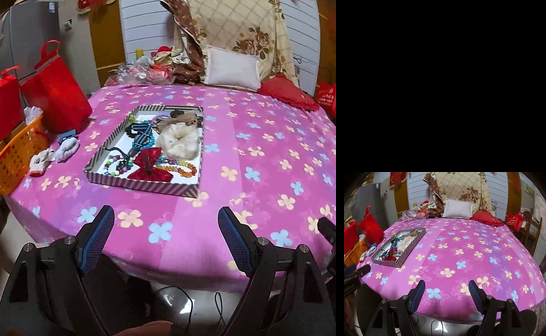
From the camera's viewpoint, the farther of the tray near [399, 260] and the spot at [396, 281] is the tray near [399, 260].
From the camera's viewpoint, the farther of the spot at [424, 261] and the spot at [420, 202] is the spot at [420, 202].
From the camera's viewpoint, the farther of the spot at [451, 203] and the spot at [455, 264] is the spot at [451, 203].
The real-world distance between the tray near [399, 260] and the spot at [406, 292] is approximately 13 cm.
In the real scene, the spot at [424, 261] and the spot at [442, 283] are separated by 12 cm, point to point.
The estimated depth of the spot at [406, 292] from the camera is 20 cm.
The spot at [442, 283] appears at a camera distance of 22 cm.
